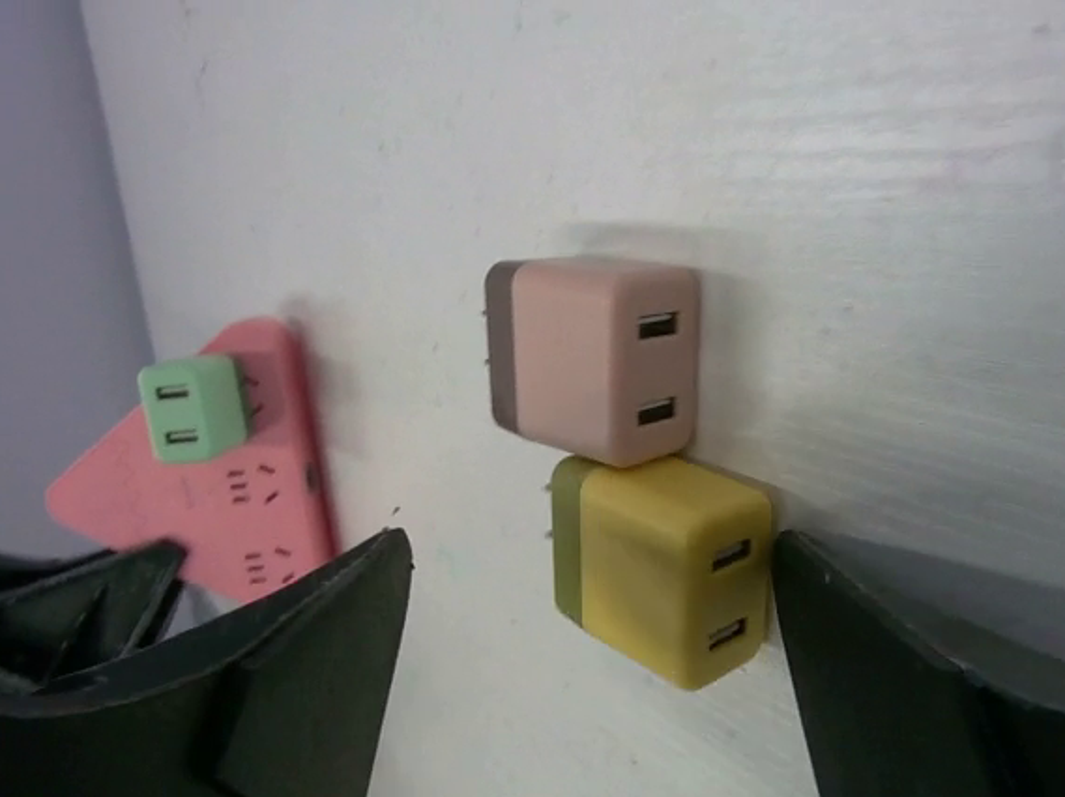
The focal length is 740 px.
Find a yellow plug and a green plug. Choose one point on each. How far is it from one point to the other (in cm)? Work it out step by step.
Yellow plug: at (663, 541), depth ≈ 14.3 cm
Green plug: at (193, 403), depth ≈ 29.3 cm
Offset across the image ≈ 17.9 cm
Depth offset = 29.3 - 14.3 = 15.0 cm
Straight-line distance = √(offset across the image² + depth offset²) = √(17.9² + 15.0²) = 23.4 cm
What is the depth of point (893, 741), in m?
0.088
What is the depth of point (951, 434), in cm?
12.2
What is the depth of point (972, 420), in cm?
11.9
